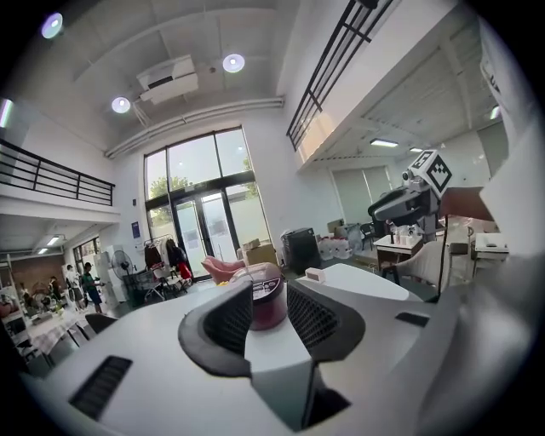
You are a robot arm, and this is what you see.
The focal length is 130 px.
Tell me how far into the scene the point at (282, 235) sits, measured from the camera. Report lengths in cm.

275.4

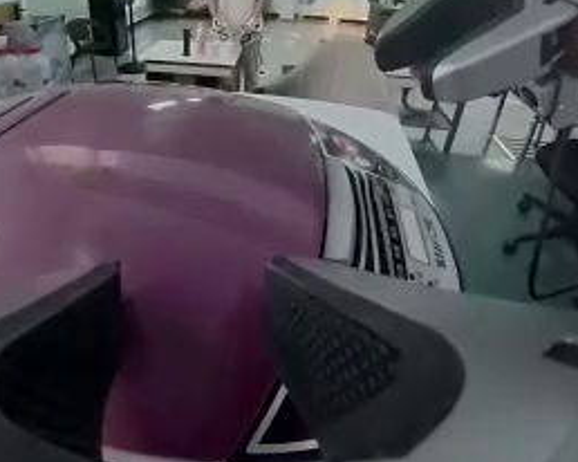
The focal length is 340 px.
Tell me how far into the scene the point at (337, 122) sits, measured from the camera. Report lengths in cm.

73.5

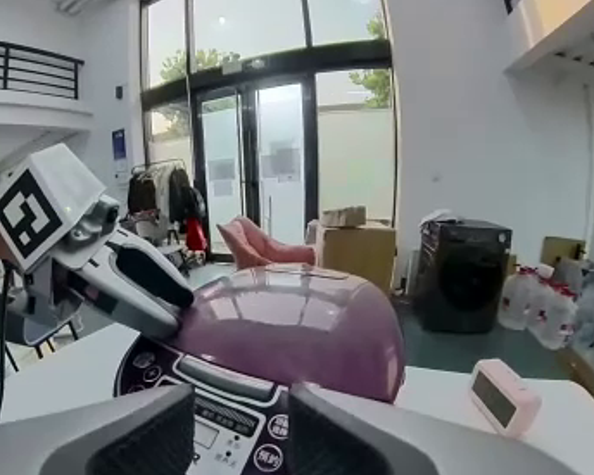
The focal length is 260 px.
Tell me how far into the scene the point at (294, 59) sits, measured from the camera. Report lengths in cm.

295.8

